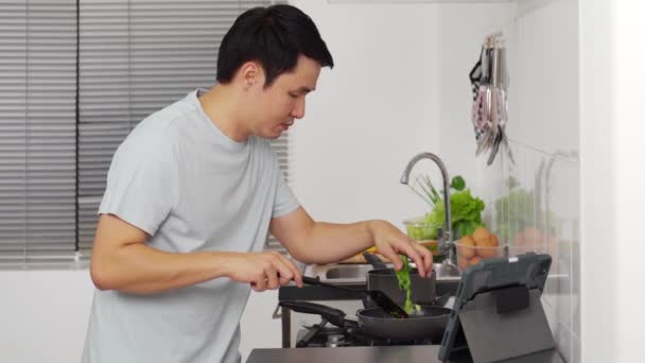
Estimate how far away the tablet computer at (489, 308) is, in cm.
173.0
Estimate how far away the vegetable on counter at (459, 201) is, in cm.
312.1
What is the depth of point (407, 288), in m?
2.141
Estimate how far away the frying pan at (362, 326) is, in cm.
195.1
